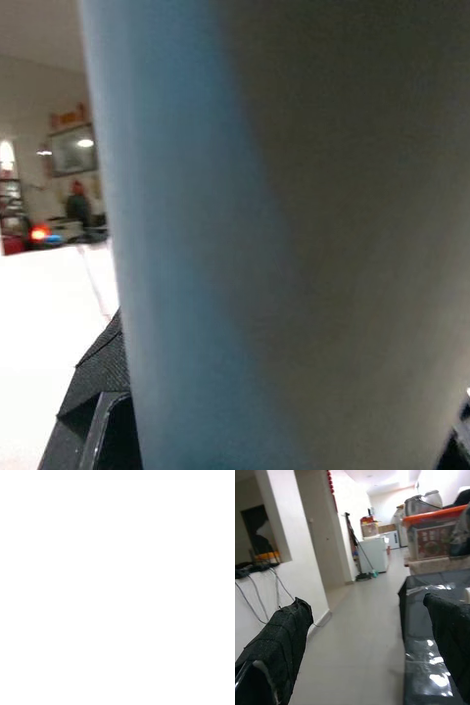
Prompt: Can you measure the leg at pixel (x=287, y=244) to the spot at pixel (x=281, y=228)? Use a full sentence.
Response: In the real scene, the leg at pixel (x=287, y=244) and the spot at pixel (x=281, y=228) are separated by 0.2 centimeters, point to point.

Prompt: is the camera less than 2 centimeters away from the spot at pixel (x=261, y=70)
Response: nope

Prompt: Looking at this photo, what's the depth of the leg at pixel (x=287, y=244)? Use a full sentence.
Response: The image puts the leg at pixel (x=287, y=244) at a depth of 4.4 centimeters.

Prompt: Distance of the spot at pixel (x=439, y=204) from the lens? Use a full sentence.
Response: The distance from the camera to the spot at pixel (x=439, y=204) is 4.3 centimeters.

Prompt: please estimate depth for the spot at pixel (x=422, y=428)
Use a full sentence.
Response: Relative to the camera, the spot at pixel (x=422, y=428) sits at a depth of 6.0 centimeters.

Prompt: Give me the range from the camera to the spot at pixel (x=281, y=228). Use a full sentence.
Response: The distance between the lens and the spot at pixel (x=281, y=228) is 4.3 centimeters.

